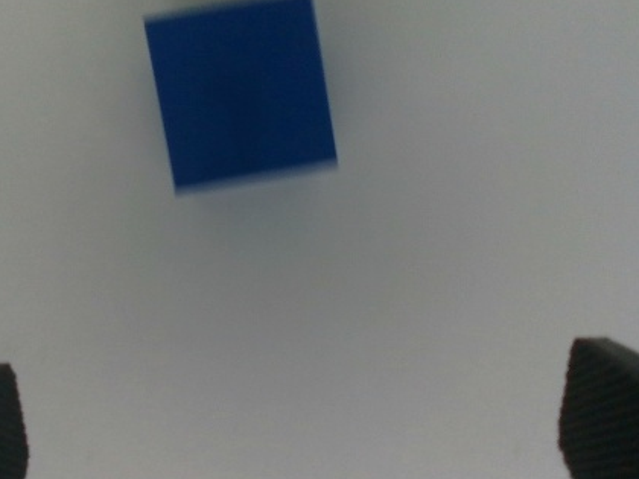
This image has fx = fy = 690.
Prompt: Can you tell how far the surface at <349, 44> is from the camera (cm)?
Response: Maybe 25 cm.

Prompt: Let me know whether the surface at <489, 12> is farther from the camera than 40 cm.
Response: no

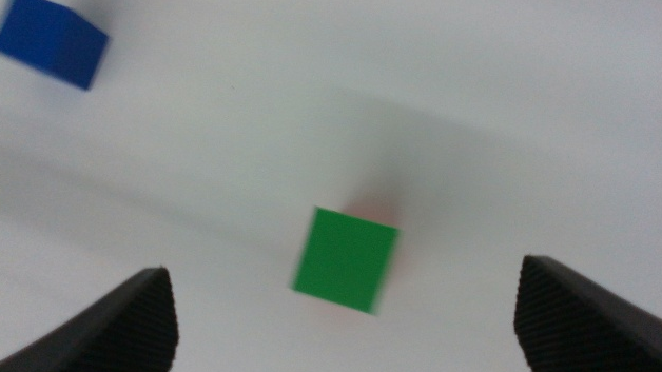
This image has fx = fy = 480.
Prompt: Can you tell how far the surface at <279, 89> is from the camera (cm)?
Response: Maybe 40 cm.

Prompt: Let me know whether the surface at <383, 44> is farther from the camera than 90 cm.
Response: no

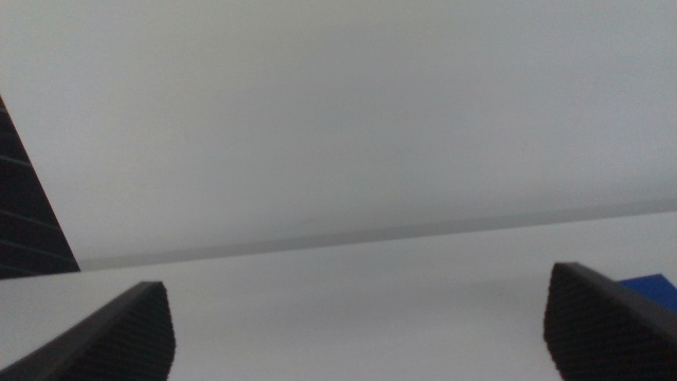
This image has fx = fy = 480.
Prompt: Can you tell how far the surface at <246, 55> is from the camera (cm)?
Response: Maybe 55 cm.

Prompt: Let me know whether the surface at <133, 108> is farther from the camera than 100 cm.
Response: no

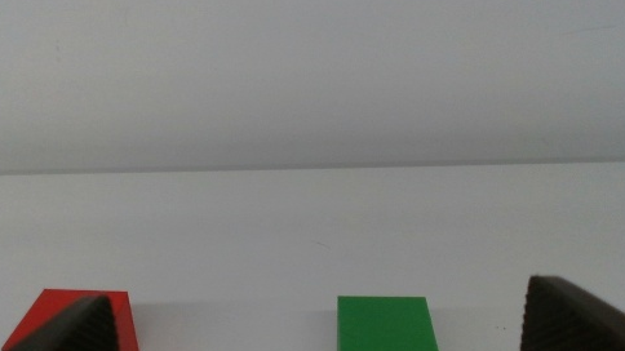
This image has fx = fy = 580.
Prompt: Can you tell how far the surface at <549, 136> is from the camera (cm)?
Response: Maybe 66 cm.

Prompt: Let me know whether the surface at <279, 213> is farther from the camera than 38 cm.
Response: yes

